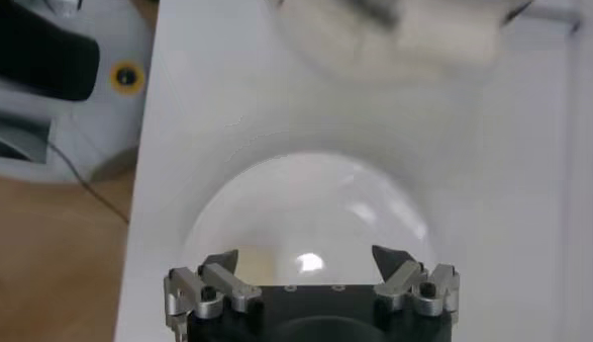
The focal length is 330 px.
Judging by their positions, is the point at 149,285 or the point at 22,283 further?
the point at 22,283

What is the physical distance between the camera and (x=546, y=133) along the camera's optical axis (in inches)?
19.07

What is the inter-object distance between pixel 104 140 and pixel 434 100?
79.7 centimetres

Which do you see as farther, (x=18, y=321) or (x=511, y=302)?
(x=18, y=321)

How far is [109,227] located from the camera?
103.7 centimetres

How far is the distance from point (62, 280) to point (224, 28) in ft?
3.318

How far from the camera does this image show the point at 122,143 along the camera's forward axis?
0.879 metres

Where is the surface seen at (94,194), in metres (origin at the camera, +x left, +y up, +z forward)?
(0.637, -0.075, 1.031)

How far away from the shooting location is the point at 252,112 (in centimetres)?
40.9

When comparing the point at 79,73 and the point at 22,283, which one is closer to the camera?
the point at 79,73

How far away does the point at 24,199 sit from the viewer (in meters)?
1.000

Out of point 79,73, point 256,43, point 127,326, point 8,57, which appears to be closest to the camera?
point 127,326

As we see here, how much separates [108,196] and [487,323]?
1050 mm

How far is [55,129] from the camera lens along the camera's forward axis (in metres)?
0.824

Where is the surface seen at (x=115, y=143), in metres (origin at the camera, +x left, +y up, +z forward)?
(0.478, 0.073, 0.870)

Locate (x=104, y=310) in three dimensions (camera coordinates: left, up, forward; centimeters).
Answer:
(60.4, -43.7, 101.9)

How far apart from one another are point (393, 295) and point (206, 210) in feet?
0.859

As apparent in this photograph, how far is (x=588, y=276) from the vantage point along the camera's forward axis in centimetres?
44.8

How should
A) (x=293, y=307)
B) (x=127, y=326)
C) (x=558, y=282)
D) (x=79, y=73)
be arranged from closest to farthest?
1. (x=293, y=307)
2. (x=127, y=326)
3. (x=558, y=282)
4. (x=79, y=73)

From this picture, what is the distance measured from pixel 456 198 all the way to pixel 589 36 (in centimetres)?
31.8

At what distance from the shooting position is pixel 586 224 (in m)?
0.458

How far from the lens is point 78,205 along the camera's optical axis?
1.024m

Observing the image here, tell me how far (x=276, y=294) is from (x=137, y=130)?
0.860 metres
